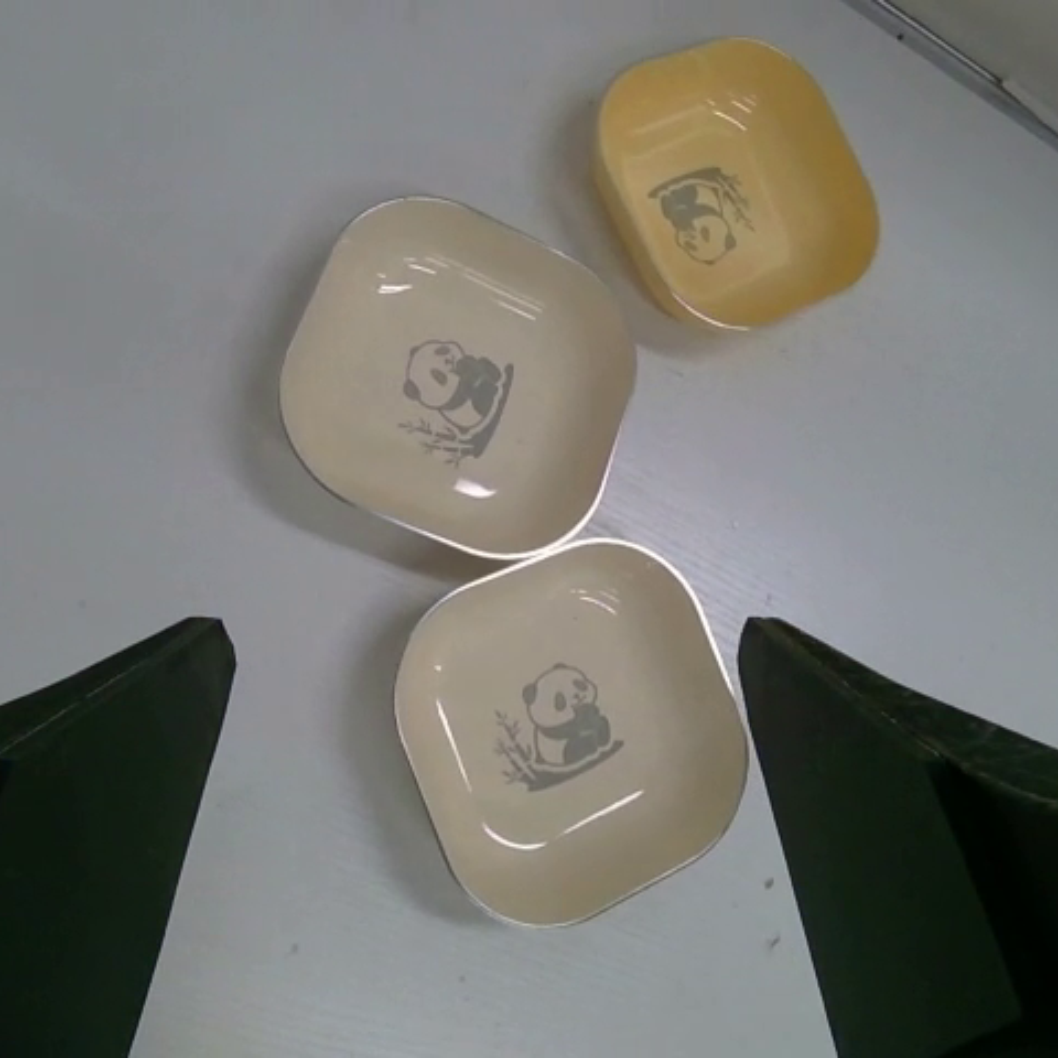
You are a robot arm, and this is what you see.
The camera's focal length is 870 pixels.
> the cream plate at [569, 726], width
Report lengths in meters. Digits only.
0.151
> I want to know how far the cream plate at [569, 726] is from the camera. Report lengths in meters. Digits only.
0.384
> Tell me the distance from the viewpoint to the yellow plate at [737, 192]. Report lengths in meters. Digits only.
0.454
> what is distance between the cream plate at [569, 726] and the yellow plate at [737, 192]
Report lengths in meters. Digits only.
0.291
